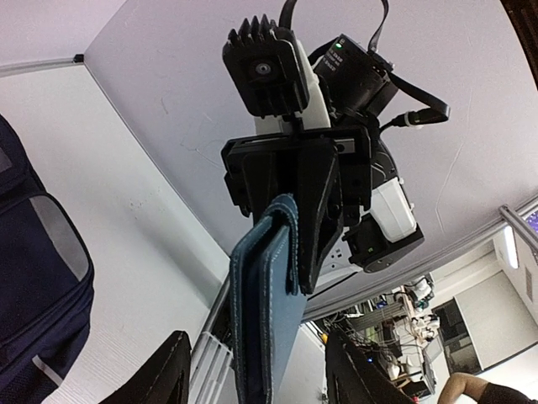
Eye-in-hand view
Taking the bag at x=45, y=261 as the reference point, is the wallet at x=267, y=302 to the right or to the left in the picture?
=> right
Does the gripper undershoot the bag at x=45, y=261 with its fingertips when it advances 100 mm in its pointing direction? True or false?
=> true
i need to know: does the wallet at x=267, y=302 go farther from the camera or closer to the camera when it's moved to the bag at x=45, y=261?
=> farther
